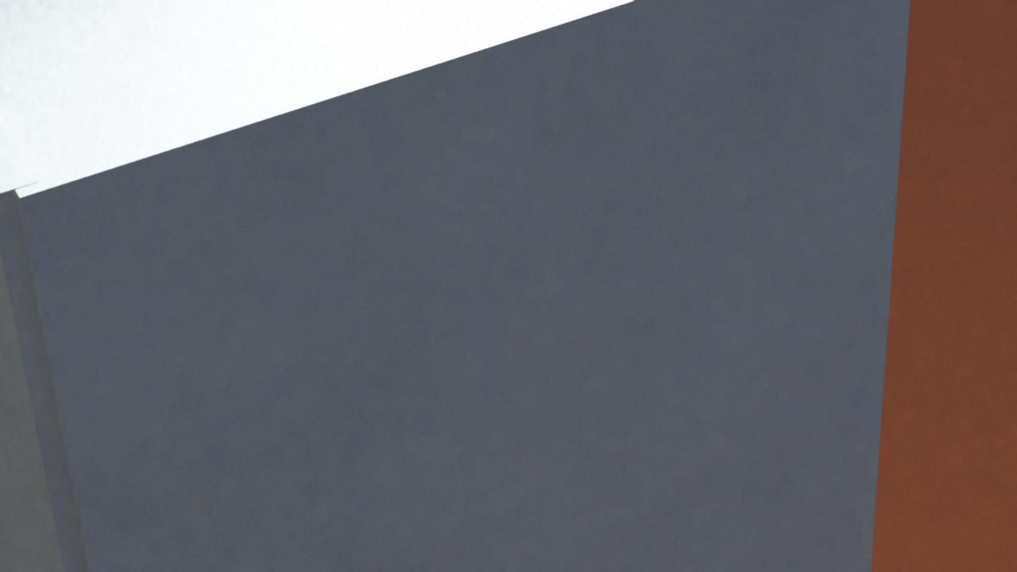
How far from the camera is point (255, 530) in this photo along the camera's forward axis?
2.654 feet

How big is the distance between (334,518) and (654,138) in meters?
0.14

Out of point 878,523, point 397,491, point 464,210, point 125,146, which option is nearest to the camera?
point 125,146

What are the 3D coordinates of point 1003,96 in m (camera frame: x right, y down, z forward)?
(0.543, -0.208, 3.104)

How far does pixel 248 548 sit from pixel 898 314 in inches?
81.86

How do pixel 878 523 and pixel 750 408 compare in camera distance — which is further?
pixel 878 523

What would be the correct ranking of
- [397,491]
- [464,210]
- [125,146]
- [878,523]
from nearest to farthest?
[125,146] < [464,210] < [397,491] < [878,523]

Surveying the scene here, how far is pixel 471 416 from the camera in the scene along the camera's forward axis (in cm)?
82.2

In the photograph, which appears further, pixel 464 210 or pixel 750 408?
pixel 750 408

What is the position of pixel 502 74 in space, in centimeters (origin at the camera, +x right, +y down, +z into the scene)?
(-0.2, -5.6, 75.0)

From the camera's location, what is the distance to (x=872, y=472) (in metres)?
0.93

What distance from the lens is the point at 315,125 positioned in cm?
73.1

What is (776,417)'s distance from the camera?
886 mm

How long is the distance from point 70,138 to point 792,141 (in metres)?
0.22

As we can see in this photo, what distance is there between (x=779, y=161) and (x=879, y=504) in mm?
1856

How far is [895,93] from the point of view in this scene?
829mm

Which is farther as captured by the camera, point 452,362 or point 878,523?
point 878,523

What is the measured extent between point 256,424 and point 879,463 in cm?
194.5

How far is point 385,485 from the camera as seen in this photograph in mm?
823

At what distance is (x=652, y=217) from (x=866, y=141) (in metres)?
0.07

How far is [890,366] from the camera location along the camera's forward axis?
109.48 inches

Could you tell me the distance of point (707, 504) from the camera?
896 millimetres

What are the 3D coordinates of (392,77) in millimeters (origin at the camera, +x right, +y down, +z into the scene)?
(-30, -54, 733)
